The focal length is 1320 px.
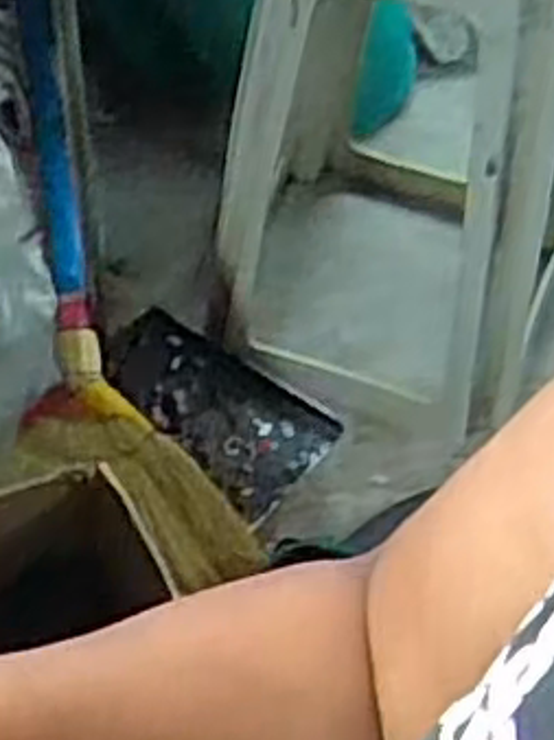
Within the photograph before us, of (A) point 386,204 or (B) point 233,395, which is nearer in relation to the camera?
(B) point 233,395

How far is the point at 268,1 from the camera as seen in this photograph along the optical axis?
3.812 feet

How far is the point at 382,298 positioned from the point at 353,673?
1204mm

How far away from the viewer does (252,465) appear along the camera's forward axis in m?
1.408

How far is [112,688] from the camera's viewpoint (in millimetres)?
346

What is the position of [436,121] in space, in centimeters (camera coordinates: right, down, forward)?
(20.9, -32.8, 180.4)

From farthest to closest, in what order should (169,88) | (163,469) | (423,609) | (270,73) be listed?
(169,88), (163,469), (270,73), (423,609)

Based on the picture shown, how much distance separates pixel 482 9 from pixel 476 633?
2.785 feet

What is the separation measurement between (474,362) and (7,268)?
0.499 meters

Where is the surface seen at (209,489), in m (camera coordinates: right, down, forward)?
(-0.071, 0.124, 1.364)

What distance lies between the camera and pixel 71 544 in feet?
3.885

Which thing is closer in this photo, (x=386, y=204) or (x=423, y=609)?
(x=423, y=609)

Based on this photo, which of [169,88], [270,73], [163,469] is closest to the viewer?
[270,73]

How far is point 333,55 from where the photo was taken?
4.717 ft

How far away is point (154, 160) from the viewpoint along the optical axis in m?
1.652

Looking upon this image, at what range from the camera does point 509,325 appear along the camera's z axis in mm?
1414

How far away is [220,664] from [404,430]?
1.099 meters

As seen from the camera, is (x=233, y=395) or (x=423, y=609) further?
(x=233, y=395)

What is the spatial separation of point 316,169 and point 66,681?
4.375 ft

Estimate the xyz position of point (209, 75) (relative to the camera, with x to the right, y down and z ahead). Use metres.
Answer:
(-0.083, -0.350, 1.593)

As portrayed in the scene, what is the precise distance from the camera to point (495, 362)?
145.0 centimetres

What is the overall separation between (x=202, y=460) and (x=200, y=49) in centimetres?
49.7

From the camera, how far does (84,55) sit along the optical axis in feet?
4.933
